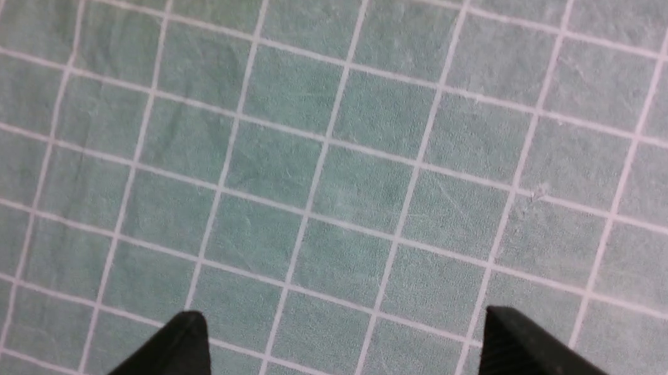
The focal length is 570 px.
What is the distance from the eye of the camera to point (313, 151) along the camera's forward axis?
30.1 cm

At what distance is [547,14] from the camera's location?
28.9 cm

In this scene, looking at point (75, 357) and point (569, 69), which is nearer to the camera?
point (569, 69)

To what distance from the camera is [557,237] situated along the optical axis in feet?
0.952

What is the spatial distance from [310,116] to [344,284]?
90 millimetres

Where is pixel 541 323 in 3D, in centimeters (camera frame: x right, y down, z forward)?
(10.5, 6.9, 29.2)

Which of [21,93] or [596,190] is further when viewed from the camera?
[21,93]

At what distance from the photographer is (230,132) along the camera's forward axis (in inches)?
11.97

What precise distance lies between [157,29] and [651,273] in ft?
0.923

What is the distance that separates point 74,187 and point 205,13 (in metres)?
0.118

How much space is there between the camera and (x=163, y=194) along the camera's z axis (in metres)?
0.308

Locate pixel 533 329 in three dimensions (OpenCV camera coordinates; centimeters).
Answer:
(3.5, 2.5, 10.2)

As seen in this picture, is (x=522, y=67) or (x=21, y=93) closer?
(x=522, y=67)

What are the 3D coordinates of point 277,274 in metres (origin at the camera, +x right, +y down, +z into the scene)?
(-0.030, 0.047, 0.303)

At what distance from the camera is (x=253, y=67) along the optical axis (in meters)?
0.302

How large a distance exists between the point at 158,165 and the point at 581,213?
22.0 cm

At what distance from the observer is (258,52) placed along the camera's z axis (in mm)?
301

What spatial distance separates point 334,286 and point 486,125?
0.114 m

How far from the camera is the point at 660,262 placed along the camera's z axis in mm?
286

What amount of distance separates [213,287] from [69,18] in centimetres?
16.5

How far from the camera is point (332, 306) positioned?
30.1cm
